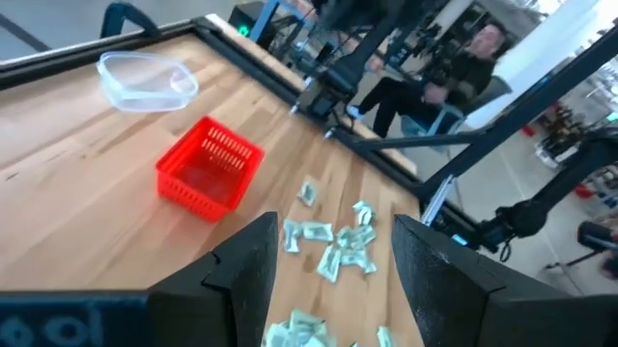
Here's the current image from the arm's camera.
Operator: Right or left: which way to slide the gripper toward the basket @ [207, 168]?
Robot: Left
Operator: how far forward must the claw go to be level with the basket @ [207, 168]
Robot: 37.1cm
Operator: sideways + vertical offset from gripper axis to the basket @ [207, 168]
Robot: 17.6cm left, then 10.0cm down
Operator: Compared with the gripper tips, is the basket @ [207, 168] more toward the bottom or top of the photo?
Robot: Top
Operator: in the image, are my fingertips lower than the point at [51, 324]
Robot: No
